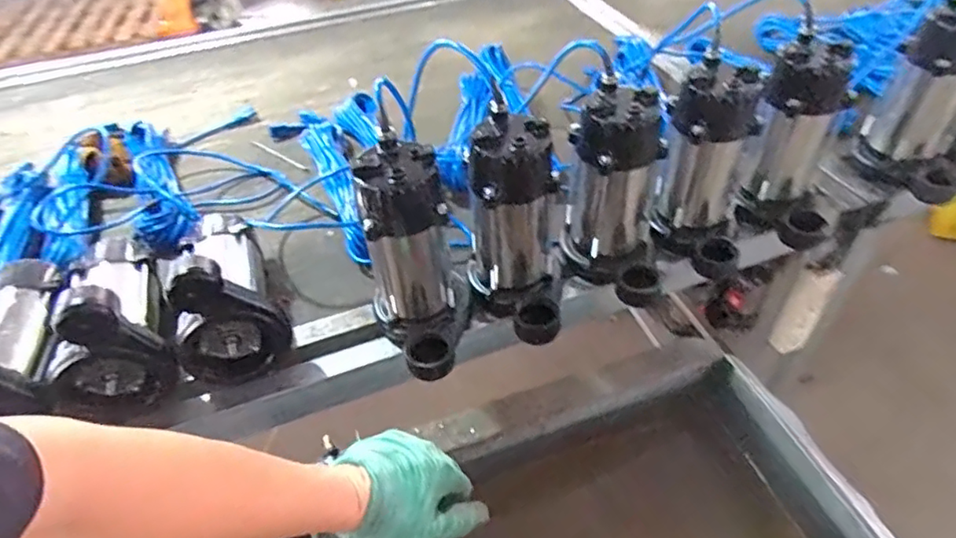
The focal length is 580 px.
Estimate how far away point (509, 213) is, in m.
0.609
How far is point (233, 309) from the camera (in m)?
0.656
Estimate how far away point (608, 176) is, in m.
0.641
